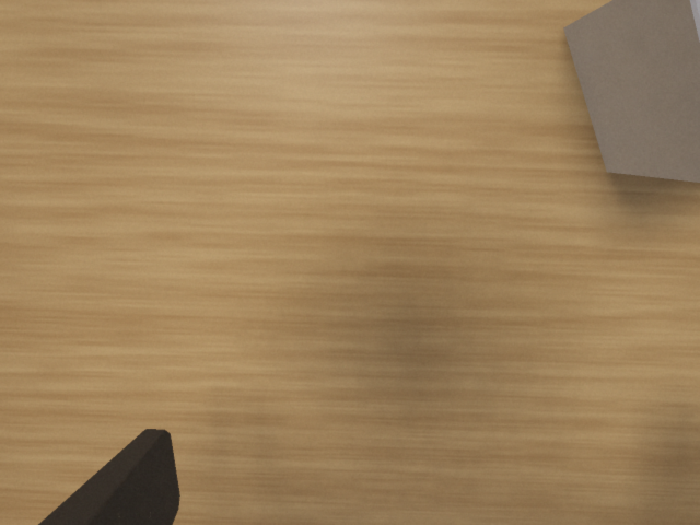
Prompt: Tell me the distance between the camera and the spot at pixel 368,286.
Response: Estimated at 103 mm.

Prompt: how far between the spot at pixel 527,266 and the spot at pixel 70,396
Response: Approximately 117 mm.

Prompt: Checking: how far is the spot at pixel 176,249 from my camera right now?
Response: Maybe 102 mm.

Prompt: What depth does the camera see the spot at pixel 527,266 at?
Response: Around 101 mm.

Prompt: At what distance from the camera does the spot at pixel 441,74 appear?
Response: About 91 mm.

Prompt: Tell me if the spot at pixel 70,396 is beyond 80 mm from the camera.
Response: yep

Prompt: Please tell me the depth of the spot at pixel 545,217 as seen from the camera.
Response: 98 mm or so.

